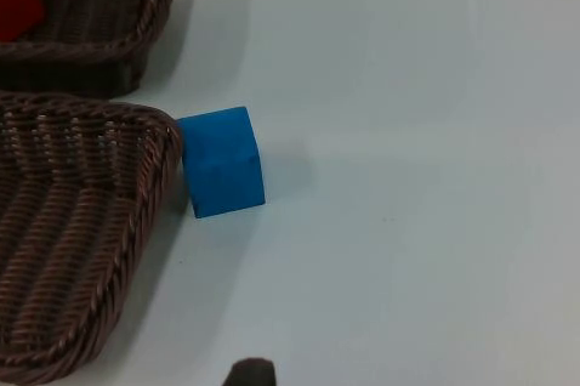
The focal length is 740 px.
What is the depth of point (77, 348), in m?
0.37
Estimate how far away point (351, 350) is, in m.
0.43
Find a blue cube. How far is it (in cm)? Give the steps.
Location: (222, 170)
Endpoints: (211, 113), (230, 210)
Size in pixels = √((230 − 211)² + (210 − 113)²) = 99 px
True size ≈ 6.6 cm
Distance = focal length × true size / size in pixels = 740 × 6.6 / 99 = 49.3 cm
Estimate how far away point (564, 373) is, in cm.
41.7
